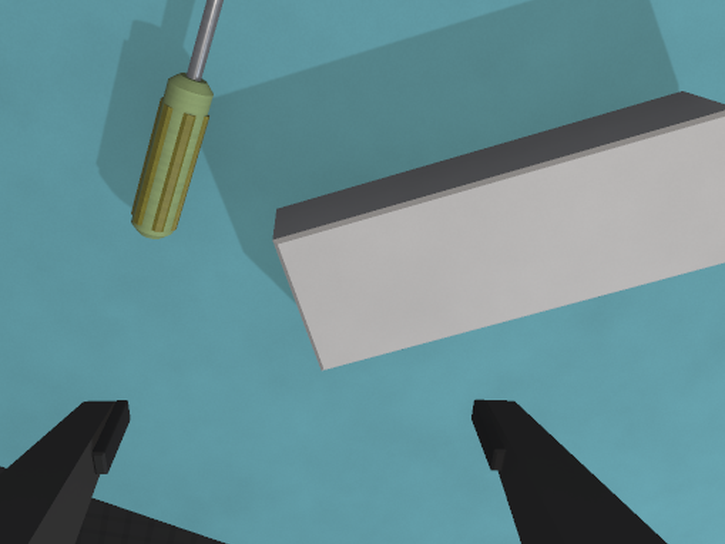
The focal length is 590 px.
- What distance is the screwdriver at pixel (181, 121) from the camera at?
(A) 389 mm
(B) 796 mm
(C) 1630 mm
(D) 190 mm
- D
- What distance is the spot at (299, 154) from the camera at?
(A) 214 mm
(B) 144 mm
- A
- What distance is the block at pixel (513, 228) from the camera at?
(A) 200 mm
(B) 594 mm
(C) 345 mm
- A
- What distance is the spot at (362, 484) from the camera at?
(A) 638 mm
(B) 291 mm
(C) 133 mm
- B
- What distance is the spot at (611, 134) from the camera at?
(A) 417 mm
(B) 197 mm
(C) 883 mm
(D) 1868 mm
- B
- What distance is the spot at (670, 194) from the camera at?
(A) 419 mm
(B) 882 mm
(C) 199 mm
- C
